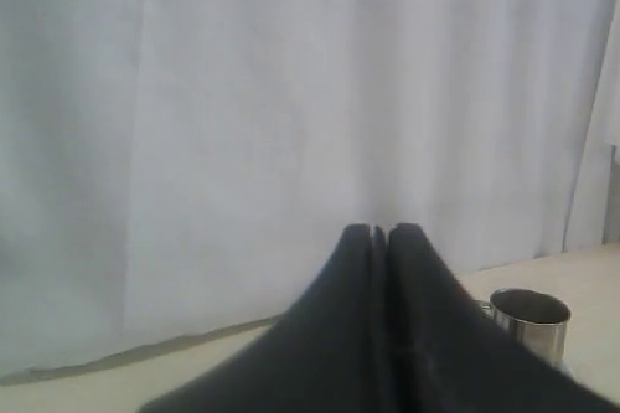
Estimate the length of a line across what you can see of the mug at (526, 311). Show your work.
True size: about 8.6 cm
Edge pixels: (497, 290), (564, 339)
Size in pixels = sqrt((564 - 497)^2 + (339 - 290)^2) = 83 px
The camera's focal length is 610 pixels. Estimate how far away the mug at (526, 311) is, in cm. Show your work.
Distance from the camera = focal length * true size / size in pixels = 610 * 8.6 / 83 = 63.2 cm
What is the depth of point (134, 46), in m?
0.59
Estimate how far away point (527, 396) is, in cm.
6.1
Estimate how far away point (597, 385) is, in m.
0.66
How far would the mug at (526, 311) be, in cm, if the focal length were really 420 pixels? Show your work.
Distance from the camera = focal length * true size / size in pixels = 420 * 8.6 / 83 = 43.5 cm
